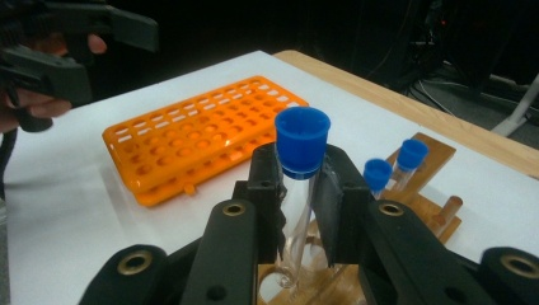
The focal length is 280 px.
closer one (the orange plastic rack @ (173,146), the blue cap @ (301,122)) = blue cap
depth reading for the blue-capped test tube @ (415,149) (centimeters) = 18
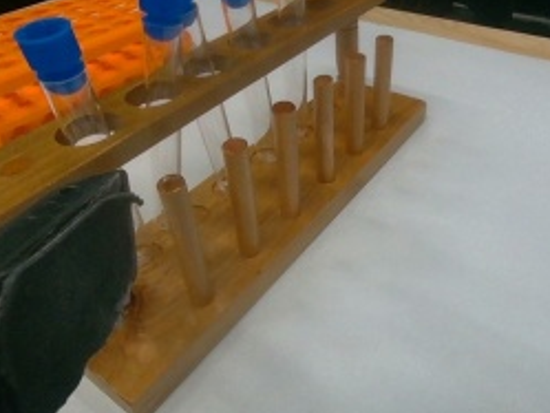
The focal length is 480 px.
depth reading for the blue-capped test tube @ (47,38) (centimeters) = 14
